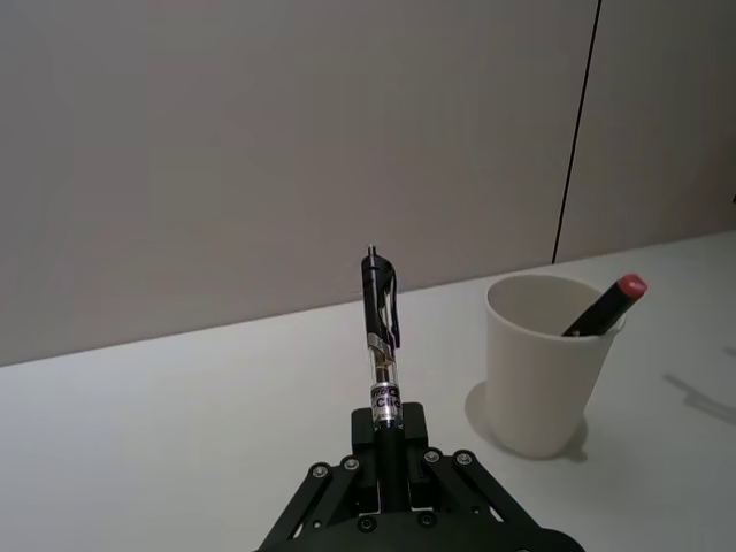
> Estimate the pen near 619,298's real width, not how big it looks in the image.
1.5 centimeters
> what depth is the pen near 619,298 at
24.4 centimeters
